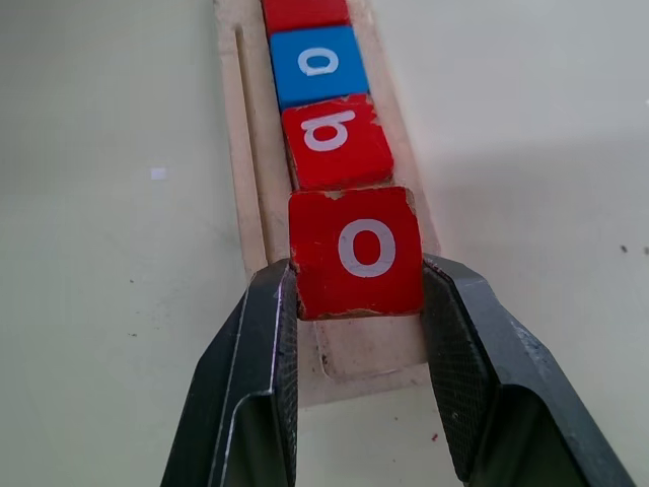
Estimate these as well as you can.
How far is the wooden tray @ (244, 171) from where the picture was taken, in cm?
Approx. 13.3 centimeters

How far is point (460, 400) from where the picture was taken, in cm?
Approx. 6.9 centimeters

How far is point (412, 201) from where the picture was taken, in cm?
Approx. 10.0 centimeters

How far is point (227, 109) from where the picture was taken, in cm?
Approx. 14.1 centimeters

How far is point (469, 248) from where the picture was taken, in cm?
Approx. 12.5 centimeters

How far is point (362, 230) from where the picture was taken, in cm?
Approx. 9.8 centimeters

